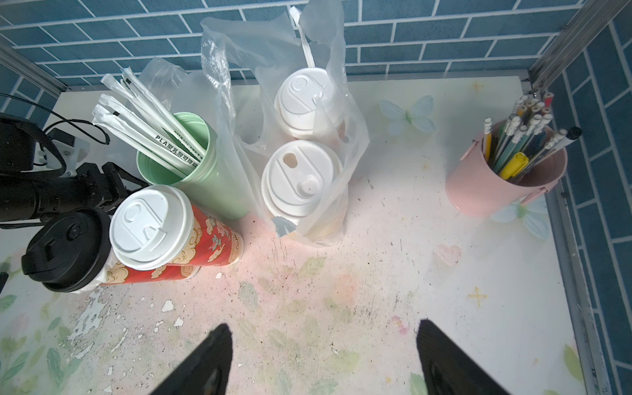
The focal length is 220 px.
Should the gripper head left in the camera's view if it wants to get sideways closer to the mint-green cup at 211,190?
yes
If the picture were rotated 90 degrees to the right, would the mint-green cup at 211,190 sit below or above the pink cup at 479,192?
above
